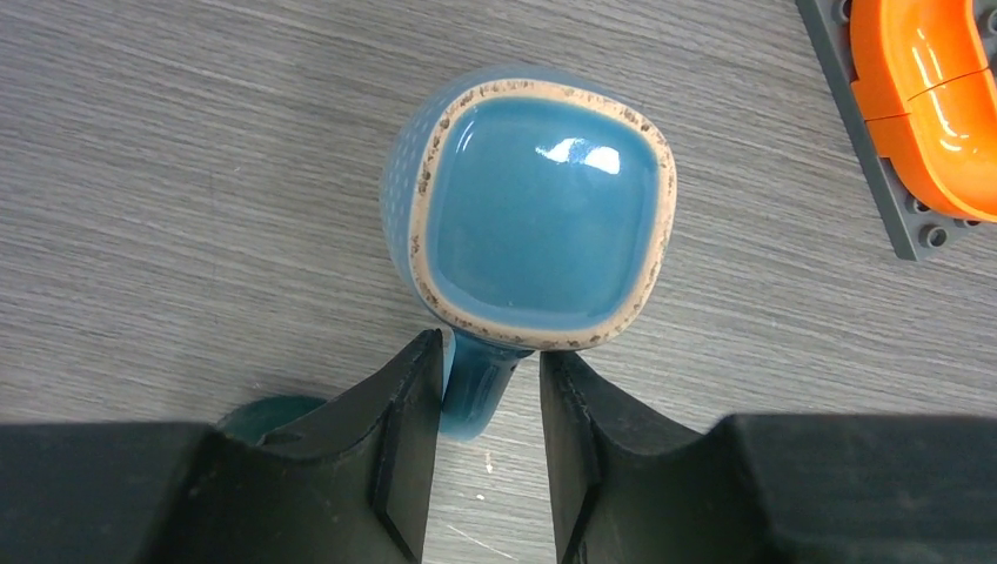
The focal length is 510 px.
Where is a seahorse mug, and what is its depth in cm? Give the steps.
Position in the image: (528, 182)
Opposite edges: (490, 67), (572, 349)
Apparent size = sqrt((572 - 490)**2 + (349 - 67)**2) = 294 px
Real size ~ 5.6 cm
Depth = focal length * real size / apparent size = 510 * 5.6 / 294 = 9.7 cm
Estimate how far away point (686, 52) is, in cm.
19.0
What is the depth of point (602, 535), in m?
0.07
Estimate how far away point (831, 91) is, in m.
0.20
